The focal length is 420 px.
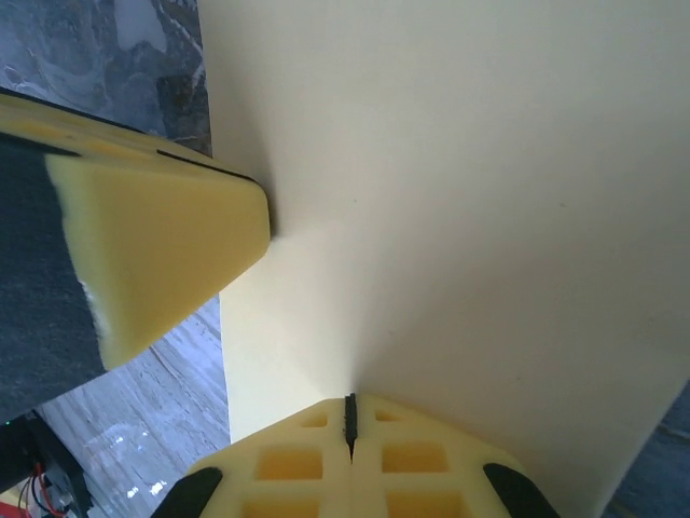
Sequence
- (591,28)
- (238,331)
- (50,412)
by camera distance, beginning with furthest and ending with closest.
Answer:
(50,412), (238,331), (591,28)

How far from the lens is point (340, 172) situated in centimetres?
7.7

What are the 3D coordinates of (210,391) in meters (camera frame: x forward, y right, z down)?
(0.139, -0.045, 0.044)

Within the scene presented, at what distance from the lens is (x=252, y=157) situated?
0.294 ft

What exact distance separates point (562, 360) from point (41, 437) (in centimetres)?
42.9

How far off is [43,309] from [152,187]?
0.080 ft

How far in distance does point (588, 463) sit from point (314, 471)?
0.044m

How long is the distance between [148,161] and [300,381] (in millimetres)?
62

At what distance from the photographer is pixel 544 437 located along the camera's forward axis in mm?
68

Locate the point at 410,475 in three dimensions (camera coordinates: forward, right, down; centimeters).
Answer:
(6.1, 0.9, 3.1)

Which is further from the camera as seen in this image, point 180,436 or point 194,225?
point 180,436

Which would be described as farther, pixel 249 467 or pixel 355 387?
pixel 355 387

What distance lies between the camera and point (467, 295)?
0.069 metres

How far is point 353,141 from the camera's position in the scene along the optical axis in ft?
0.239

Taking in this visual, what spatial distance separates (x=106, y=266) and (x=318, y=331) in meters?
0.046

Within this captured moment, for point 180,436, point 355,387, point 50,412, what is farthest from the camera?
point 50,412

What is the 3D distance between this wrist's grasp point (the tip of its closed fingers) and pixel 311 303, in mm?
27

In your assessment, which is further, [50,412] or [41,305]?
[50,412]

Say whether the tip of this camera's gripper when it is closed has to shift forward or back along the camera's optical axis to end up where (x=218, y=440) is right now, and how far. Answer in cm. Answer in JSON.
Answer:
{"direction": "forward", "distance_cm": 5.5}

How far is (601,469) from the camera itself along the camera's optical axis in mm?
64

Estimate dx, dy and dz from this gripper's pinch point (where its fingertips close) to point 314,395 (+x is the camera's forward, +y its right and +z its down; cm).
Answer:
(1.0, -0.9, -0.2)

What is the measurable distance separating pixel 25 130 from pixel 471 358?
0.267 ft

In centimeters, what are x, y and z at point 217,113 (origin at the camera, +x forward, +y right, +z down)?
(9.2, -2.8, -3.2)

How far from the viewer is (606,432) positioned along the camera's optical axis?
62 millimetres

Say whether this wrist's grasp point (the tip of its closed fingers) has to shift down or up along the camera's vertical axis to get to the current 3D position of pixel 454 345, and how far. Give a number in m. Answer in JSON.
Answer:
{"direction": "up", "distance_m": 0.020}

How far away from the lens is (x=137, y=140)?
0.288 feet

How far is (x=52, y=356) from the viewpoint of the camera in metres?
0.066
